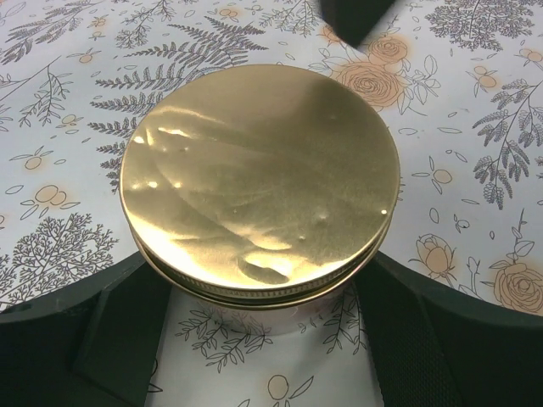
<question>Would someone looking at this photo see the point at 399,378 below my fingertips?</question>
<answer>Yes</answer>
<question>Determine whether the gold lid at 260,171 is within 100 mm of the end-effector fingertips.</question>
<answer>Yes</answer>
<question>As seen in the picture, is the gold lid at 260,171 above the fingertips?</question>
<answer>Yes</answer>
